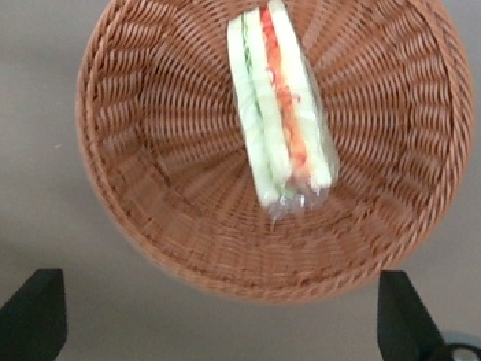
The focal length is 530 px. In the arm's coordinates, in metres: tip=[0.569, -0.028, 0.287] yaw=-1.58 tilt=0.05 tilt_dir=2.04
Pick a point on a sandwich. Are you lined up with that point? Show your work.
Sandwich: pixel (284, 114)
Where the gripper would land: (258, 136)
Gap right in the image ≈ 0.017 m
Gap up in the image ≈ 0.013 m
Image right, in the arm's axes = (cos(yaw), sin(yaw)) = (cos(-1.58), sin(-1.58)) = (-0.009, -1.000)
Image up, in the arm's axes = (-sin(yaw), cos(yaw)) = (1.000, -0.009)
Move = gap right × image right + gap up × image up = 0.017 × (-0.009, -1.000) + 0.013 × (1.000, -0.009) = (0.013, -0.017) m
New position = tip + move = (0.569, -0.028) + (0.013, -0.017) = (0.582, -0.045) m
Distance to move = √(0.013² + (-0.017)²) = 0.021 m
Lined up (within 0.02 m)? 0.021 ≥ 0.02, so no
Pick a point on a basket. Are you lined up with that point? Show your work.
Basket: pixel (152, 114)
Where the gripper would land: (258, 136)
Gap right in the image ≈ -0.093 m
Gap up in the image ≈ -0.006 m (measured parallel to the ground, though from here the point appears above the landing spot)
Image right, in the arm's axes = (cos(yaw), sin(yaw)) = (cos(-1.58), sin(-1.58)) = (-0.009, -1.000)
Image up, in the arm's axes = (-sin(yaw), cos(yaw)) = (1.000, -0.009)
Move = gap right × image right + gap up × image up = -0.093 × (-0.009, -1.000) + (-0.006) × (1.000, -0.009) = (-0.005, 0.093) m
New position = tip + move = (0.569, -0.028) + (-0.005, 0.093) = (0.564, 0.065) m
Distance to move = √((-0.005)² + 0.093²) = 0.093 m
Lined up (within 0.02 m)? 0.093 ≥ 0.02, so no
